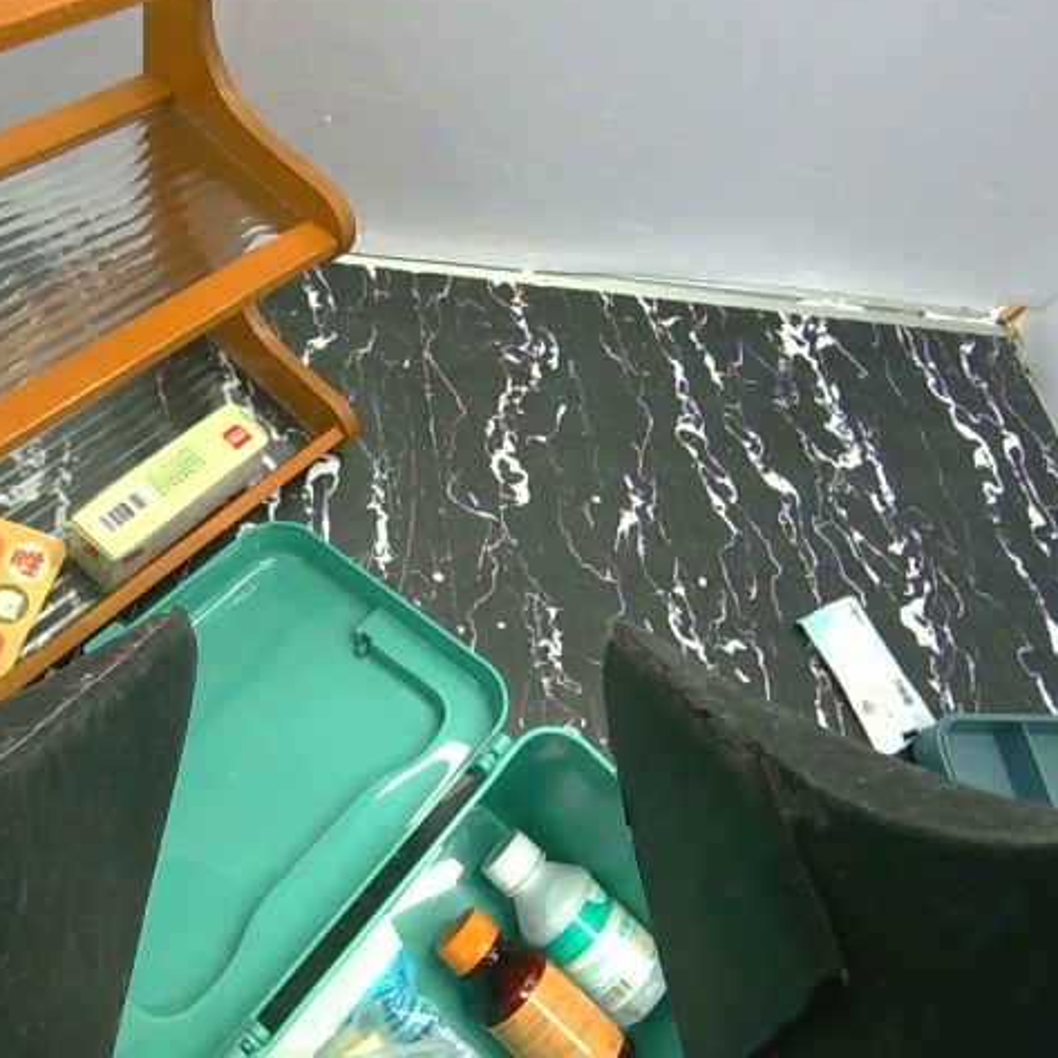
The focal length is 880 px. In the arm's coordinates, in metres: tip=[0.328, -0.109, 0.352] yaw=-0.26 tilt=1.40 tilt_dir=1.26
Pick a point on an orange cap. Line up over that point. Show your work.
Orange cap: pixel (473, 936)
Spot straight below the gripper: (236, 867)
Offset right in the picture ≈ 0.118 m
Offset up in the picture ≈ -0.017 m
Picture right, in the arm's axes = (cos(yaw), sin(yaw)) = (cos(-0.26), sin(-0.26)) = (0.966, -0.257)
Picture up, in the arm's axes = (-sin(yaw), cos(yaw)) = (0.257, 0.966)
Move = offset right * picture right + offset up * picture up = 0.118 * (0.966, -0.257) + (-0.017) * (0.257, 0.966) = (0.110, -0.047) m
New position = tip + move = (0.328, -0.109) + (0.110, -0.047) = (0.438, -0.156) m
Length of the move = sqrt(0.110^2 + (-0.047)^2) = 0.120 m
Lined up before the move (within 0.02 m)? 0.120 >= 0.02, so no
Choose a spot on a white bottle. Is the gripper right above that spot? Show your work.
White bottle: pixel (587, 933)
Spot straight below the gripper: (236, 867)
Offset right in the picture ≈ 0.174 m
Offset up in the picture ≈ -0.016 m
Picture right, in the arm's axes = (cos(yaw), sin(yaw)) = (cos(-0.26), sin(-0.26)) = (0.966, -0.257)
Picture up, in the arm's axes = (-sin(yaw), cos(yaw)) = (0.257, 0.966)
Move = offset right * picture right + offset up * picture up = 0.174 * (0.966, -0.257) + (-0.016) * (0.257, 0.966) = (0.164, -0.060) m
New position = tip + move = (0.328, -0.109) + (0.164, -0.060) = (0.492, -0.169) m
Length of the move = sqrt(0.164^2 + (-0.060)^2) = 0.175 m
Lined up (within 0.02 m)? 0.175 >= 0.02, so no
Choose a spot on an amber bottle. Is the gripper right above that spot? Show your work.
Amber bottle: pixel (542, 1014)
Spot straight below the gripper: (236, 867)
Offset right in the picture ≈ 0.148 m
Offset up in the picture ≈ -0.051 m
Picture right, in the arm's axes = (cos(yaw), sin(yaw)) = (cos(-0.26), sin(-0.26)) = (0.966, -0.257)
Picture up, in the arm's axes = (-sin(yaw), cos(yaw)) = (0.257, 0.966)
Move = offset right * picture right + offset up * picture up = 0.148 * (0.966, -0.257) + (-0.051) * (0.257, 0.966) = (0.130, -0.087) m
New position = tip + move = (0.328, -0.109) + (0.130, -0.087) = (0.458, -0.196) m
Length of the move = sqrt(0.130^2 + (-0.087)^2) = 0.156 m
Lined up (within 0.02 m)? 0.156 >= 0.02, so no
